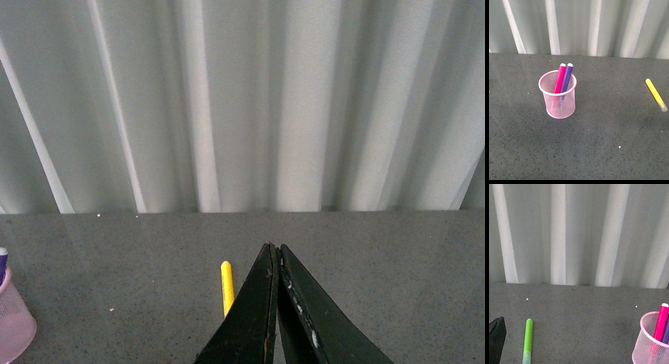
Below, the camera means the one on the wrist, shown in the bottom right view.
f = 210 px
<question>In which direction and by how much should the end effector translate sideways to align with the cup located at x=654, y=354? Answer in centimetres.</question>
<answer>The side-to-side move that centers the gripper on the cup located at x=654, y=354 is 14 cm to the right.</answer>
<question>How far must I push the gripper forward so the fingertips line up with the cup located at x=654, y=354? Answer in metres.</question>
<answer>Looking down the gripper's axis, the fingertips are behind the cup located at x=654, y=354 by 0.17 m.</answer>
